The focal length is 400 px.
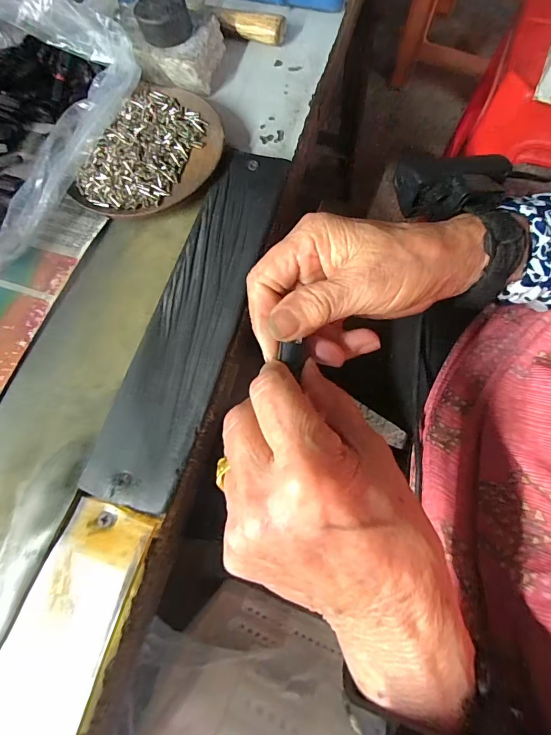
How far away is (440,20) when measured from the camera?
3.462 feet

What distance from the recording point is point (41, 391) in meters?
0.248

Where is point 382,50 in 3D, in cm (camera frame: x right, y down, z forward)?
(35.4, -106.5, 112.0)

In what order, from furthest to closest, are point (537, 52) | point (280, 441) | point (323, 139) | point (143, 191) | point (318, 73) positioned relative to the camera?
point (323, 139)
point (537, 52)
point (318, 73)
point (143, 191)
point (280, 441)

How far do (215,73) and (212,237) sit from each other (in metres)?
0.163

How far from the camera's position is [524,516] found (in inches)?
8.48

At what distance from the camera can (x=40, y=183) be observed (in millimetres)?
253

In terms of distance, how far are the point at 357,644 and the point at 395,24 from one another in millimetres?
1706

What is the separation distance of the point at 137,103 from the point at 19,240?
0.128m

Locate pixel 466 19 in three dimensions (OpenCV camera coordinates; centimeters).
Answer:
(62.0, -113.3, 104.8)

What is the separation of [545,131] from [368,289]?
0.493m

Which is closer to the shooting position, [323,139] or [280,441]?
[280,441]

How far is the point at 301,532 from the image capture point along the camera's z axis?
0.475ft

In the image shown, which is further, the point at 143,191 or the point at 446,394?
the point at 446,394

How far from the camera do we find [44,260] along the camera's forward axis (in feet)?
0.866

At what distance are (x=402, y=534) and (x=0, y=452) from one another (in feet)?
0.700

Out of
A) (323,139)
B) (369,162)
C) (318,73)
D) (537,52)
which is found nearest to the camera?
(318,73)

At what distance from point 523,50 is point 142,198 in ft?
1.770

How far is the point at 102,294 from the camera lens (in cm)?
25.7

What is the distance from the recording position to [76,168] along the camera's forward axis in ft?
0.855

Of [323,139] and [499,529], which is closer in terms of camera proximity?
[499,529]

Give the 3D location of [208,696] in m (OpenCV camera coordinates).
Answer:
(-0.050, 0.253, 0.385)

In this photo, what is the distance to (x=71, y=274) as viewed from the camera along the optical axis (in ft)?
0.849
